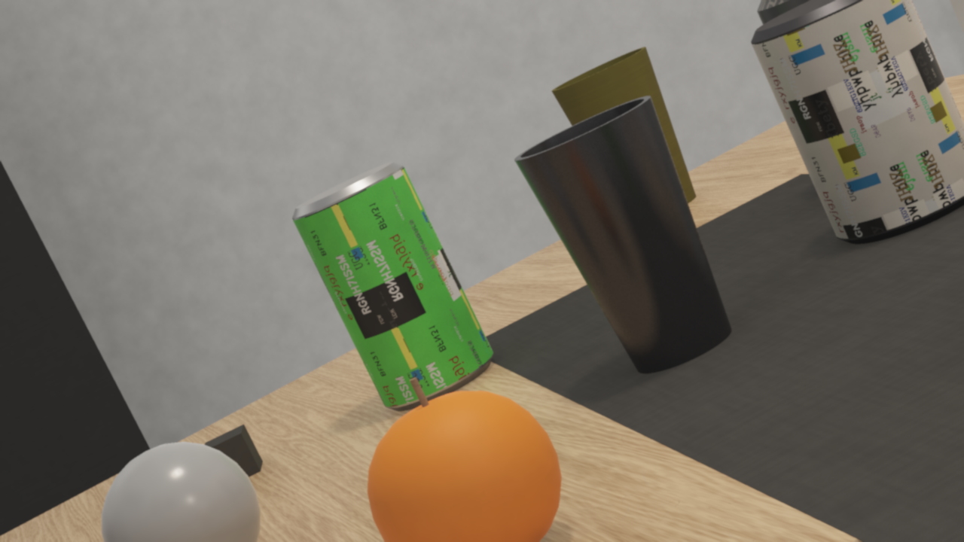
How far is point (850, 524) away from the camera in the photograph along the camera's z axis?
447 millimetres

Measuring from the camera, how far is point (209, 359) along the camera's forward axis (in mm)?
3421

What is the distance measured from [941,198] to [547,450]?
0.921 feet

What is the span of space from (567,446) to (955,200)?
8.64 inches

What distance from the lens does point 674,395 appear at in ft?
2.135

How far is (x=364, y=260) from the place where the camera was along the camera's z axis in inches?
32.84

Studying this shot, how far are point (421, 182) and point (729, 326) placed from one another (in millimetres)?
2607

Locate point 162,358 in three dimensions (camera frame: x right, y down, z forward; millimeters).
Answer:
(-683, 188, 3432)

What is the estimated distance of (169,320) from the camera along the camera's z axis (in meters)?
3.413

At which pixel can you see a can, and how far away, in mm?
[394, 286], 836 mm

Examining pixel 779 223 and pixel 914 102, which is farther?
pixel 779 223

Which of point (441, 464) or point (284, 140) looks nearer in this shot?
point (441, 464)

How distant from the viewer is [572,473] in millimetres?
613

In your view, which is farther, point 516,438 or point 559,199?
point 559,199

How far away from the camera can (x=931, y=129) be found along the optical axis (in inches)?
28.44

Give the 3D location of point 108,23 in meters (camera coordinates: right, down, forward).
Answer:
(-0.768, -0.508, 3.297)

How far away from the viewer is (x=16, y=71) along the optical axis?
333.8cm

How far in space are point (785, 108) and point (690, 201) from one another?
33.8 centimetres
